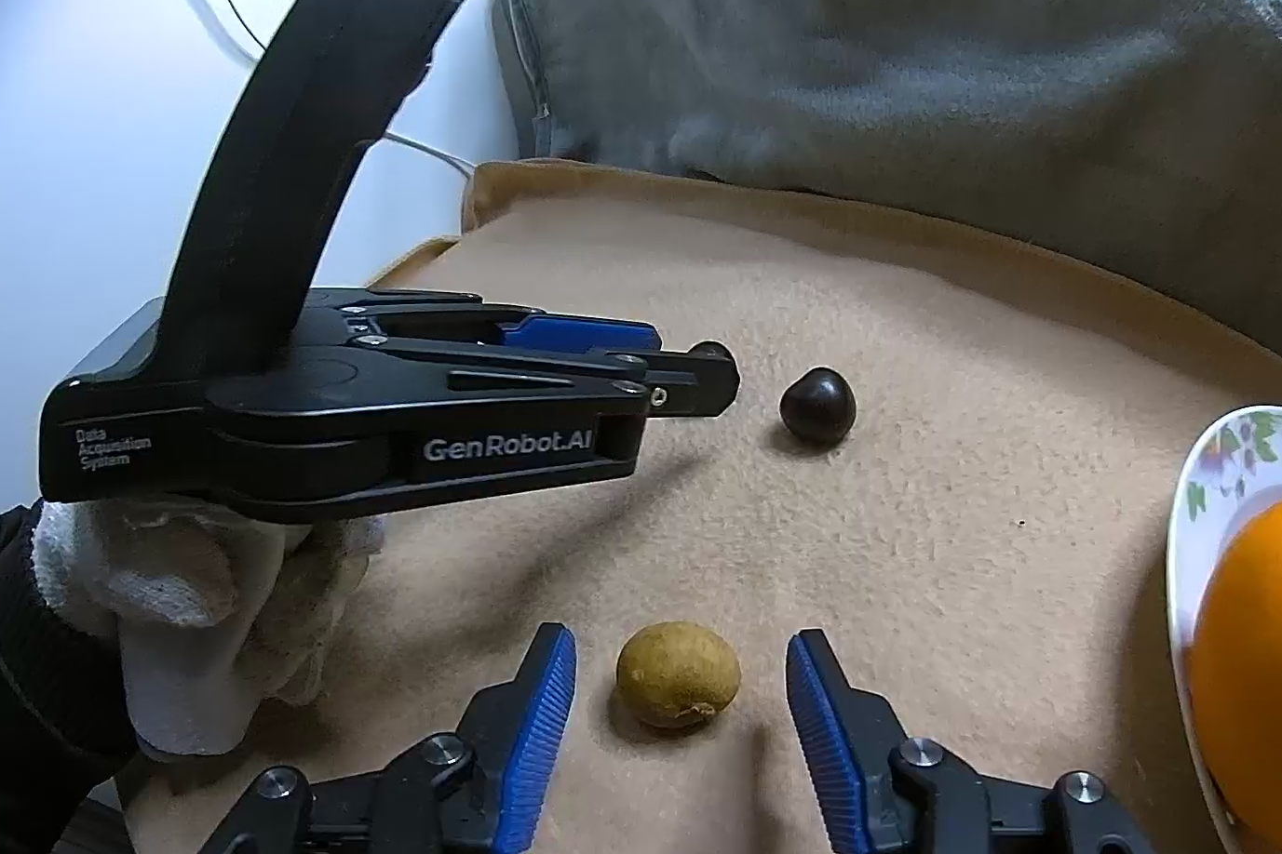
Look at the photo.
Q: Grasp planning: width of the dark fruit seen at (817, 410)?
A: 2.5cm.
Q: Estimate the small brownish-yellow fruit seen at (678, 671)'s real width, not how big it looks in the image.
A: 3.0cm.
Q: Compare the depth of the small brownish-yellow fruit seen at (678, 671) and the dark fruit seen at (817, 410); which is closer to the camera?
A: The small brownish-yellow fruit.
